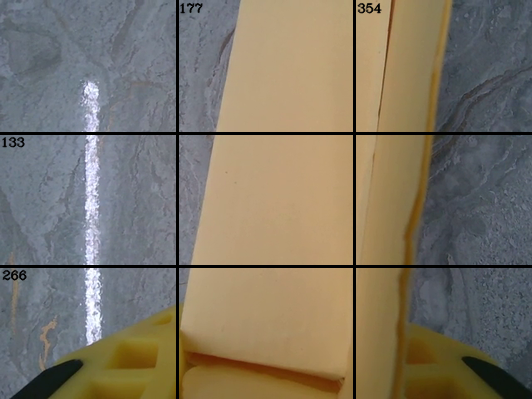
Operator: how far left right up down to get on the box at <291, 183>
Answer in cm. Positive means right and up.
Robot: (+0.4, +4.4)
